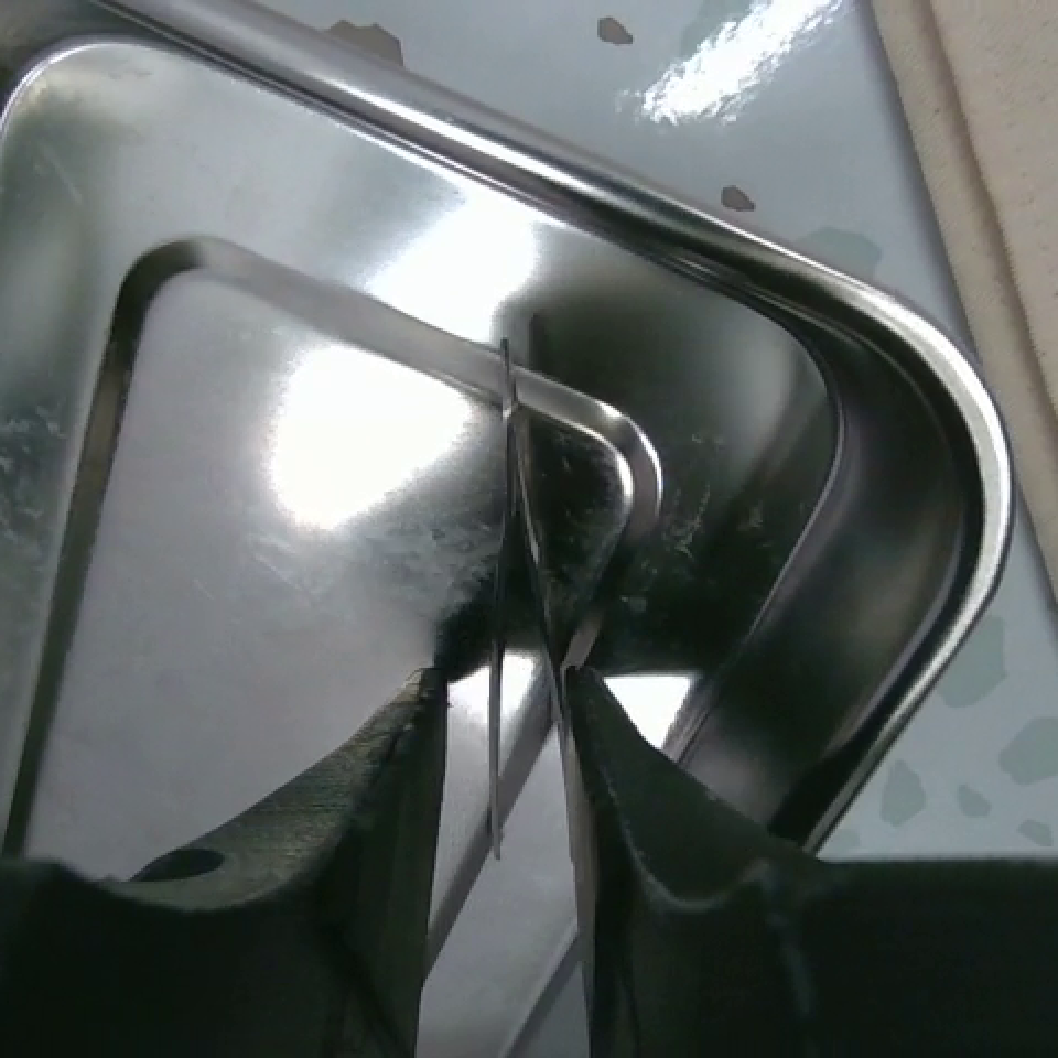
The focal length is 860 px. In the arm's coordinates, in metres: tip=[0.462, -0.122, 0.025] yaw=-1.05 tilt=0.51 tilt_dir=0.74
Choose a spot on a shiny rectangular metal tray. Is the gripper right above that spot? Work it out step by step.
Shiny rectangular metal tray: pixel (261, 258)
Going straight down, the gripper lands at: (513, 664)
Gap right in the image ~ -0.038 m
Gap up in the image ~ 0.068 m
Image right, in the arm's axes = (cos(yaw), sin(yaw)) = (cos(-1.05), sin(-1.05)) = (0.498, -0.867)
Image up, in the arm's axes = (-sin(yaw), cos(yaw)) = (0.867, 0.498)
Move = gap right * image right + gap up * image up = -0.038 * (0.498, -0.867) + 0.068 * (0.867, 0.498) = (0.040, 0.067) m
New position = tip + move = (0.462, -0.122) + (0.040, 0.067) = (0.502, -0.055) m
Distance to move = sqrt(0.040**2 + 0.067**2) = 0.078 m
Lined up (within 0.02 m)? 0.078 >= 0.02, so no
